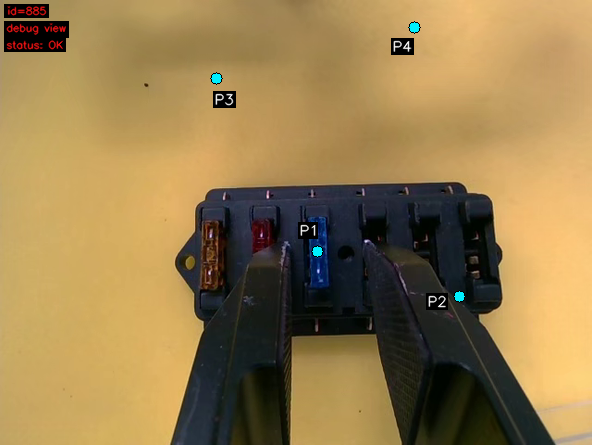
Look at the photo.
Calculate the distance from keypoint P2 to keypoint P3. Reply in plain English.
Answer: The real-world distance between keypoint P2 and keypoint P3 is approximately 12.3 cm.
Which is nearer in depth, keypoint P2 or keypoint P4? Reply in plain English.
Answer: When keypoint P2 and keypoint P4 are compared by distance to the camera, the closer is keypoint P2.
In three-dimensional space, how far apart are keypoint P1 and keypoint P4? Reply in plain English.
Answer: The real-world distance between keypoint P1 and keypoint P4 is approximately 11.9 cm.
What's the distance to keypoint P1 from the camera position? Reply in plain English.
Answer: Looking through the camera, keypoint P1 is about 10.3 cm away.
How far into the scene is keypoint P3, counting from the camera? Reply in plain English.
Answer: Keypoint P3 sits 15.1 cm from the camera.
